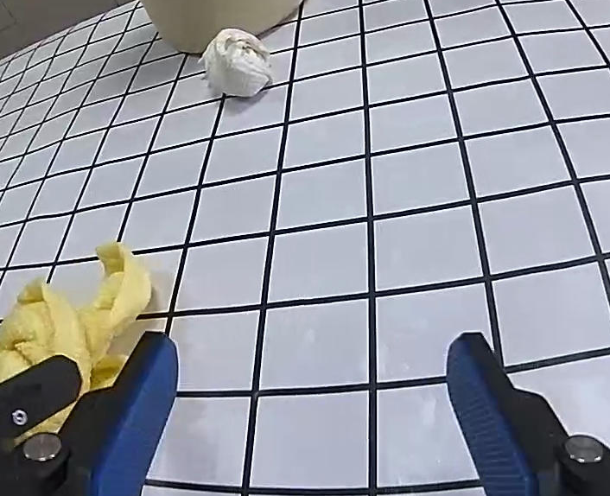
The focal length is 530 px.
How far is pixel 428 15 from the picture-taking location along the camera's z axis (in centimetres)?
31.5

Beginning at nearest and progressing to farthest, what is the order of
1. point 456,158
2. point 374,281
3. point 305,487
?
1. point 305,487
2. point 374,281
3. point 456,158

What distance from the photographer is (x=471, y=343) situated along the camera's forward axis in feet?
0.36

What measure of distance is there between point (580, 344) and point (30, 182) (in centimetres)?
35.9

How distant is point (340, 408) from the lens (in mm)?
186

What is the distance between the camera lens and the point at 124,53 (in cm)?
42.5

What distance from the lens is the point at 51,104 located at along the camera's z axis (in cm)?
42.0

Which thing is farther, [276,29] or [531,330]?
[276,29]

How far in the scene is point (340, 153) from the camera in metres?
0.26

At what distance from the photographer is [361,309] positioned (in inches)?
8.17

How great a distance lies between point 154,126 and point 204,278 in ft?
0.47

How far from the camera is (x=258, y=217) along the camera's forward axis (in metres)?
0.25

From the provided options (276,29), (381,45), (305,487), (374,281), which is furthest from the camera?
(276,29)

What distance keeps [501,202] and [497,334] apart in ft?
0.20

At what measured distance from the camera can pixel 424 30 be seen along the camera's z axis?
11.96 inches

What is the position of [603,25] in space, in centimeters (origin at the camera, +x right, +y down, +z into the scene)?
(17.9, -12.9, 25.8)

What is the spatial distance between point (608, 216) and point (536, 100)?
0.259ft

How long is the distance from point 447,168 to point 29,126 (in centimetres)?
36.1

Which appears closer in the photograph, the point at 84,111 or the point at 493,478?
the point at 493,478

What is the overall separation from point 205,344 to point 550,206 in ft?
0.52

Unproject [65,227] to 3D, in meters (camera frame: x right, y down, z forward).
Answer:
(-0.147, -0.010, 0.303)

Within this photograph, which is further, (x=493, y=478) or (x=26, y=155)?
(x=26, y=155)

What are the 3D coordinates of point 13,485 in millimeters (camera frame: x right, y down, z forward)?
(-45, 38, 67)
